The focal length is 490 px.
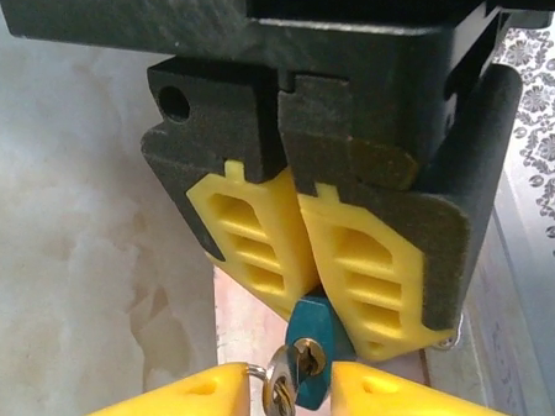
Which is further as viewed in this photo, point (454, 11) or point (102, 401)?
point (102, 401)

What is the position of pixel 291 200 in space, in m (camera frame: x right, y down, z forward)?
(0.002, -0.001, 0.082)

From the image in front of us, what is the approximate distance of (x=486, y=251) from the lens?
489 millimetres

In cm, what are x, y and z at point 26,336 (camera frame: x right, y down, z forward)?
(-9.2, 4.7, 17.9)

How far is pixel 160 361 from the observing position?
0.212 m

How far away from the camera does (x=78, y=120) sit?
22.0 centimetres

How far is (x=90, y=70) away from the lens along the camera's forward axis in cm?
23.2

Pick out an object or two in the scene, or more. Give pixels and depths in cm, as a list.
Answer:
- padlock [315, 324]: 9.9 cm
- key [299, 363]: 9.9 cm

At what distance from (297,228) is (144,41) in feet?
0.134

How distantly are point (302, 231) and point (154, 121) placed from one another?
0.180 m

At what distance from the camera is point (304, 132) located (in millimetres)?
61

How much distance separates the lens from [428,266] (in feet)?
0.230

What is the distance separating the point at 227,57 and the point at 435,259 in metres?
0.040

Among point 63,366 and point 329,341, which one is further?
point 63,366

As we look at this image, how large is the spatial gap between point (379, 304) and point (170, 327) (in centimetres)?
15.4

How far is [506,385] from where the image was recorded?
0.424m

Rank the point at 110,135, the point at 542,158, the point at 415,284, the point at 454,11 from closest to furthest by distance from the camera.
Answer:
1. the point at 454,11
2. the point at 415,284
3. the point at 110,135
4. the point at 542,158

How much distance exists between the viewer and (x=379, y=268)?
0.256 ft
